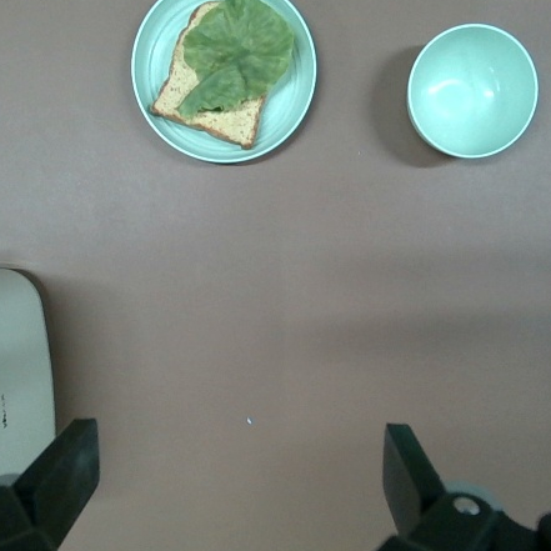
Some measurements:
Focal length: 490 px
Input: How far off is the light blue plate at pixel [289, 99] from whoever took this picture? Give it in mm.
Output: 536
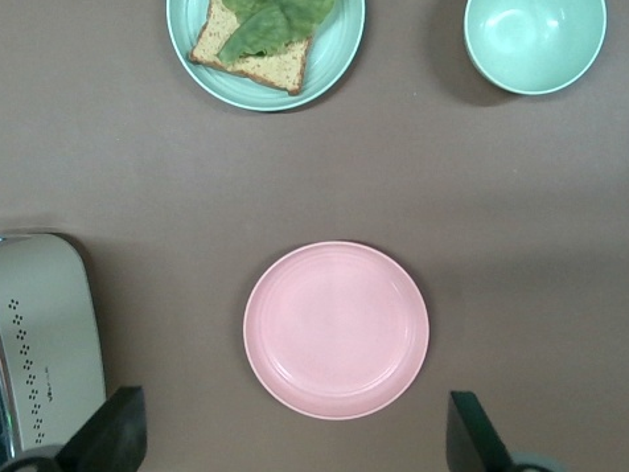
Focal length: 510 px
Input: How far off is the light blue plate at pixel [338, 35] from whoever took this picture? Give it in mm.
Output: 525
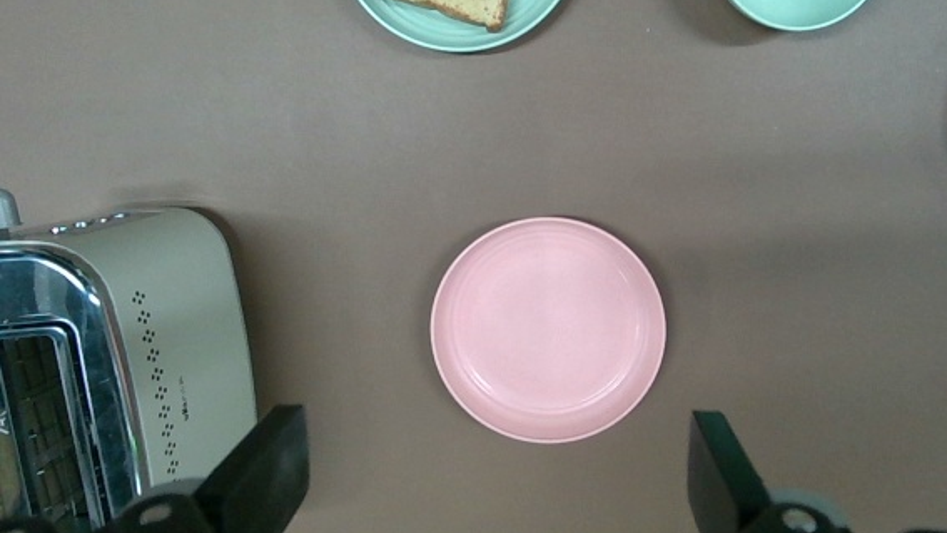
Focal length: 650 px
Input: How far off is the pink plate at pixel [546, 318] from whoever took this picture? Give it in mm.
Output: 567
